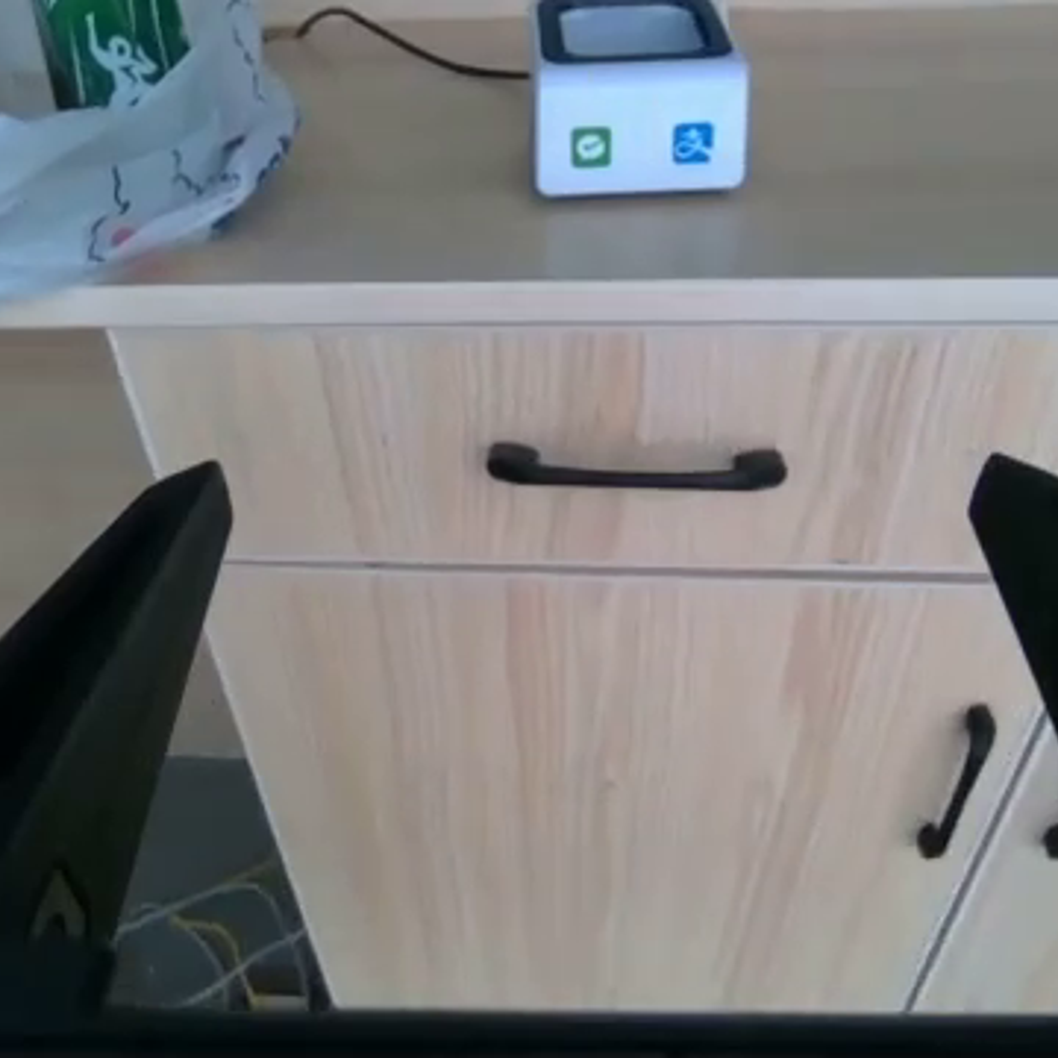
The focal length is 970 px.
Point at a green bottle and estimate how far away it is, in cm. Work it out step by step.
Position in the image: (101, 77)
Edge pixels: (48, 54), (183, 54)
Size in the image = 183 - 48 = 135 px
Real size ≈ 5.2 cm
Depth = focal length · real size / size in the image = 970 · 5.2 / 135 = 37.4 cm
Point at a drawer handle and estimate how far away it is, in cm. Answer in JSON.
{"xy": [759, 471], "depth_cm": 41.4}
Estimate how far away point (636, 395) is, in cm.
40.8
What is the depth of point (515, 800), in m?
0.58
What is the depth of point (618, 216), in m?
0.44
